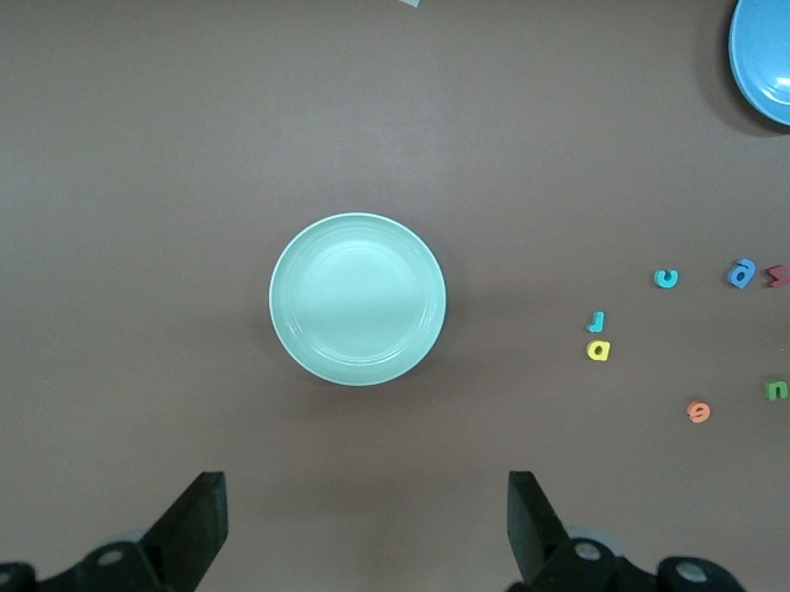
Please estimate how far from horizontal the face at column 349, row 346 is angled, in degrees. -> 5
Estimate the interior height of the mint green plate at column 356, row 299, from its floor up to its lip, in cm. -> 1.9
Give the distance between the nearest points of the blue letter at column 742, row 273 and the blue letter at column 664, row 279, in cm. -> 6.1
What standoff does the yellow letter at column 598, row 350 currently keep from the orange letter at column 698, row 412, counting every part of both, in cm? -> 13.0
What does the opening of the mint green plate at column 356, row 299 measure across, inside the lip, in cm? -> 18.5
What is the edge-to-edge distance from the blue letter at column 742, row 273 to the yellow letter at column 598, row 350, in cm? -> 15.9
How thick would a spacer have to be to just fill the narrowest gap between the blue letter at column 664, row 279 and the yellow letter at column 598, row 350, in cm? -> 8.8
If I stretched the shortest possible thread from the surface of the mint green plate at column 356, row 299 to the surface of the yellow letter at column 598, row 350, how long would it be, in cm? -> 18.4
